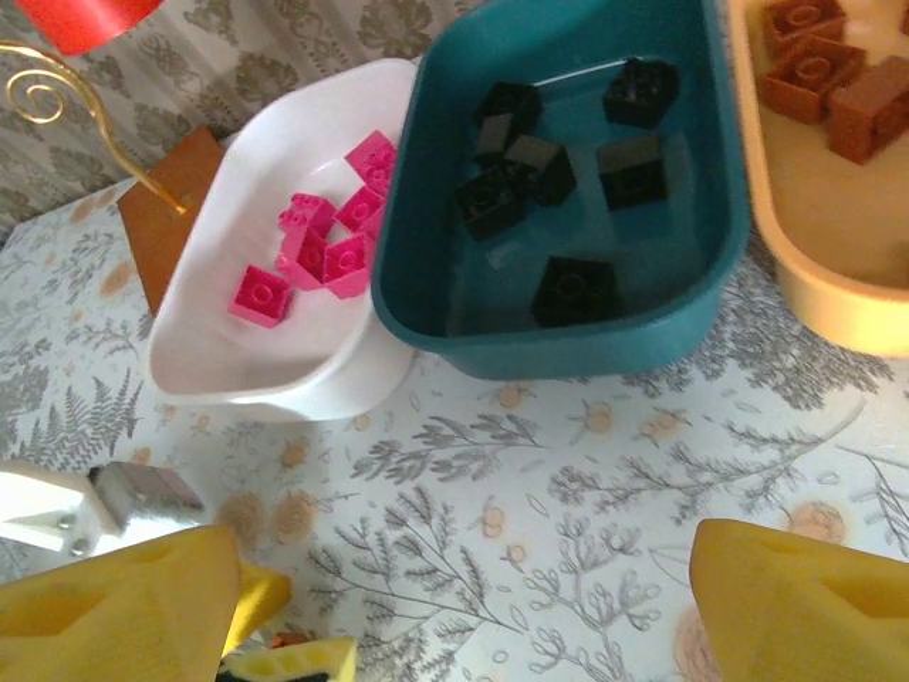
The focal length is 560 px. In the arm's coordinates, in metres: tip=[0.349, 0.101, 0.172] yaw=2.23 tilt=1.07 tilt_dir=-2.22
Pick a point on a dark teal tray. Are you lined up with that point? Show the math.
Dark teal tray: at (570, 334)
Spot straight below the gripper: (638, 631)
Offset right in the picture ≈ 0.004 m
Offset up in the picture ≈ 0.095 m
Picture right, in the arm's axes = (cos(yaw), sin(yaw)) = (cos(2.23), sin(2.23)) = (-0.612, 0.790)
Picture up, in the arm's axes = (-sin(yaw), cos(yaw)) = (-0.790, -0.612)
Move = offset right × picture right + offset up × picture up = 0.004 × (-0.612, 0.790) + 0.095 × (-0.790, -0.612) = (-0.077, -0.055) m
New position = tip + move = (0.349, 0.101) + (-0.077, -0.055) = (0.272, 0.046) m
Distance to move = √((-0.077)² + (-0.055)²) = 0.095 m
Lined up (within 0.02 m)? 0.095 ≥ 0.02, so no
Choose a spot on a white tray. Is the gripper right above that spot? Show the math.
White tray: at (256, 357)
Spot straight below the gripper: (638, 631)
Offset right in the picture ≈ -0.221 m
Offset up in the picture ≈ 0.179 m
Picture right, in the arm's axes = (cos(yaw), sin(yaw)) = (cos(2.23), sin(2.23)) = (-0.612, 0.790)
Picture up, in the arm's axes = (-sin(yaw), cos(yaw)) = (-0.790, -0.612)
Move = offset right × picture right + offset up × picture up = -0.221 × (-0.612, 0.790) + 0.179 × (-0.790, -0.612) = (-0.006, -0.284) m
New position = tip + move = (0.349, 0.101) + (-0.006, -0.284) = (0.343, -0.183) m
Distance to move = √((-0.006)² + (-0.284)²) = 0.284 m
Lined up (within 0.02 m)? 0.284 ≥ 0.02, so no
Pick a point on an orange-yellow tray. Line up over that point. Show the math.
Orange-yellow tray: at (824, 293)
Spot straight below the gripper: (638, 631)
Offset right in the picture ≈ 0.090 m
Offset up in the picture ≈ 0.092 m
Picture right, in the arm's axes = (cos(yaw), sin(yaw)) = (cos(2.23), sin(2.23)) = (-0.612, 0.790)
Picture up, in the arm's axes = (-sin(yaw), cos(yaw)) = (-0.790, -0.612)
Move = offset right × picture right + offset up × picture up = 0.090 × (-0.612, 0.790) + 0.092 × (-0.790, -0.612) = (-0.128, 0.015) m
New position = tip + move = (0.349, 0.101) + (-0.128, 0.015) = (0.221, 0.116) m
Distance to move = √((-0.128)² + 0.015²) = 0.129 m
Already lined up (within 0.02 m)? 0.129 ≥ 0.02, so no
